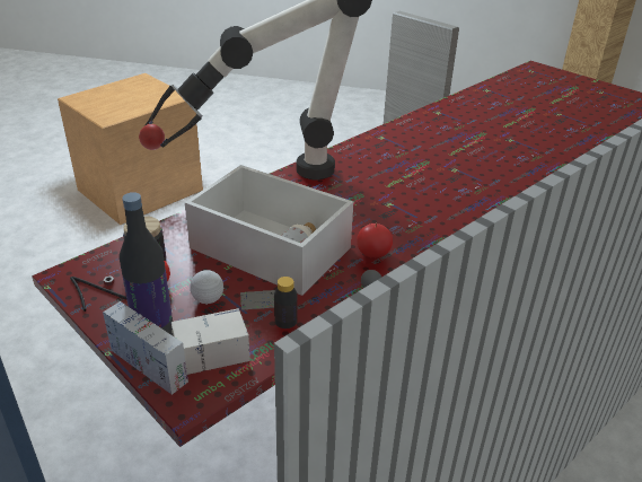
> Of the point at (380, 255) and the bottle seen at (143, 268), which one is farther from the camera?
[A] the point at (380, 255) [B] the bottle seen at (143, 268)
[A]
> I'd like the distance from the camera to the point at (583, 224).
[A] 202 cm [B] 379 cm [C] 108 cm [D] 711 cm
[C]
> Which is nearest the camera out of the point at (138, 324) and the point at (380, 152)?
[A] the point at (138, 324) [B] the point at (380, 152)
[A]
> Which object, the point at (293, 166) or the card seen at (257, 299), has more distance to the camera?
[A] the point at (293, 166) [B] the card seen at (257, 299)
[A]
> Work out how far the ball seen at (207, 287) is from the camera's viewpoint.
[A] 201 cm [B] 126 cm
[B]
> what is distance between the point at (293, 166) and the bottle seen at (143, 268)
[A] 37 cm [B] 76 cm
[B]
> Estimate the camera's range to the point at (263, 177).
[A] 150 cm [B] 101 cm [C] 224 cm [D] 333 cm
[A]
